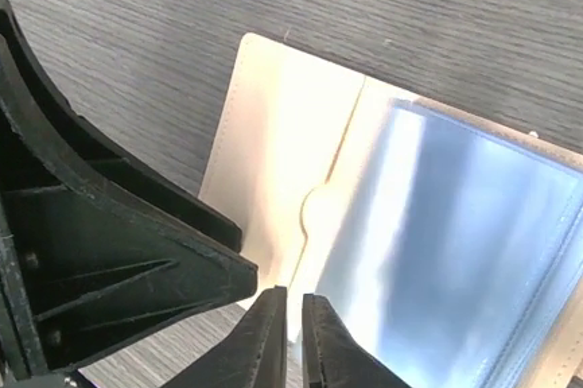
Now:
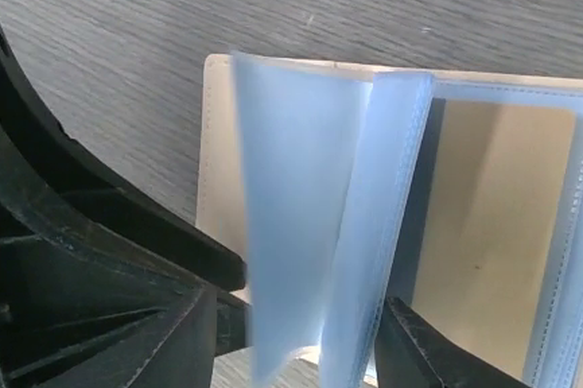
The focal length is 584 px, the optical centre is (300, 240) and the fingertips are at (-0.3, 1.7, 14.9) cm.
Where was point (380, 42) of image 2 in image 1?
[348, 52]
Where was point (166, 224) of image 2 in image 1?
[167, 191]
